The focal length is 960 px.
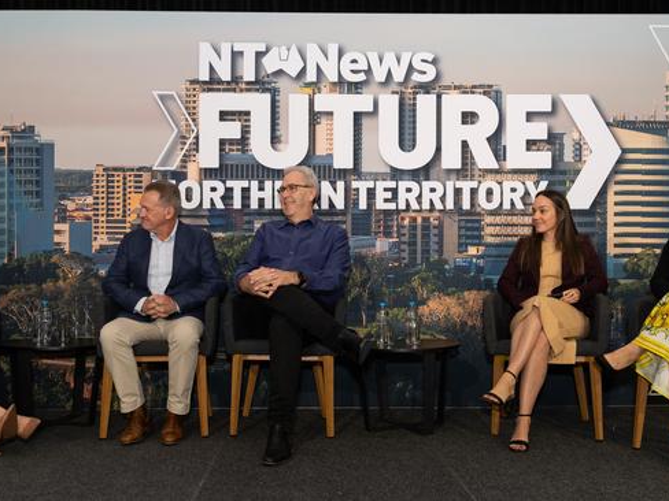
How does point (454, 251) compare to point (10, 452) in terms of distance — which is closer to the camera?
point (10, 452)

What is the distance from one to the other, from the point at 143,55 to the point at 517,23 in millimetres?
2125

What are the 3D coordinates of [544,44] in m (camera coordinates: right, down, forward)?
(1.19, -1.17, 5.43)

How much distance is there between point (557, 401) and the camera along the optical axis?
5405 millimetres

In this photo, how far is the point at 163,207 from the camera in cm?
474

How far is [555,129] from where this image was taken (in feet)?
17.8

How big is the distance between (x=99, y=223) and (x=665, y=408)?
131 inches

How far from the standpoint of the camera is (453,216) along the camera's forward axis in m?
5.40

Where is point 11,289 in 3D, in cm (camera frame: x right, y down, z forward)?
(-181, 22, 533)

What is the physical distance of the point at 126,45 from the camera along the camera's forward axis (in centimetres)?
535

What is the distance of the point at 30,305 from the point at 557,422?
2937mm

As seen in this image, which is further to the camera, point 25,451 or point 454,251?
point 454,251

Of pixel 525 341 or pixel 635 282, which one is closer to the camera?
pixel 525 341

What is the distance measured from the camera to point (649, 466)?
13.2 ft

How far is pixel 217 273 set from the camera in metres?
4.77

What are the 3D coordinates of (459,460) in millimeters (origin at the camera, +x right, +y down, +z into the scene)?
(534, 895, 4076)

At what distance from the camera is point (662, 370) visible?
4.24 meters

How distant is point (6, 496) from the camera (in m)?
3.46

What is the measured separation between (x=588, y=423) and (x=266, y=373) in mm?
1749

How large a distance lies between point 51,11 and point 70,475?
9.23 ft

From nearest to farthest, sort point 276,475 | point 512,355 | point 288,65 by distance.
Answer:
point 276,475, point 512,355, point 288,65

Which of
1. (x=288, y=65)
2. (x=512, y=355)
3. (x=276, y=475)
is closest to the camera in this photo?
(x=276, y=475)

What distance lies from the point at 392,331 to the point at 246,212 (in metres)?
1.05
